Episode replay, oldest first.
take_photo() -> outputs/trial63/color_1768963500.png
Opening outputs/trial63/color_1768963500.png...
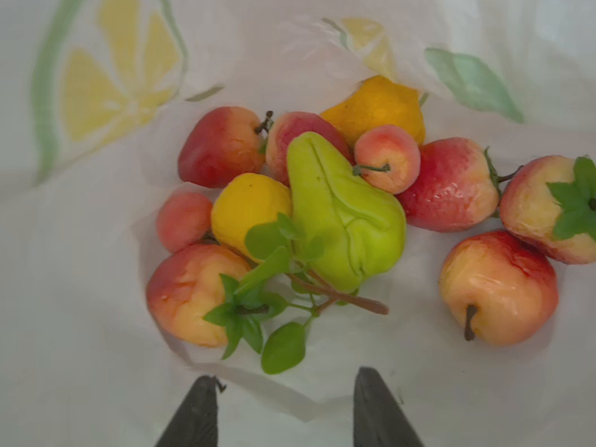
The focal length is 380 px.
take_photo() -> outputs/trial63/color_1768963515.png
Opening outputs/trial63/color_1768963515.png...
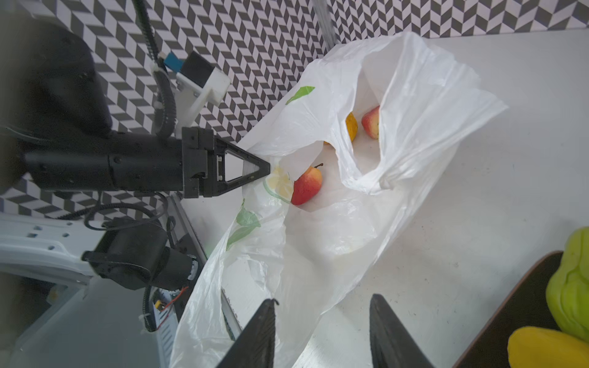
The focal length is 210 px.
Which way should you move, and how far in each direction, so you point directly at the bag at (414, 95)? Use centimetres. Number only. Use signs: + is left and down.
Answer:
[-8.1, -7.6]
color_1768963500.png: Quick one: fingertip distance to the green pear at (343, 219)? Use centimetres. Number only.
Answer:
11.6
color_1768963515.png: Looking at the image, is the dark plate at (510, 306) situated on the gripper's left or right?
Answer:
right
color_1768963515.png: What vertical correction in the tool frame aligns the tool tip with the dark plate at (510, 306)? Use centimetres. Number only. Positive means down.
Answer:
9.3
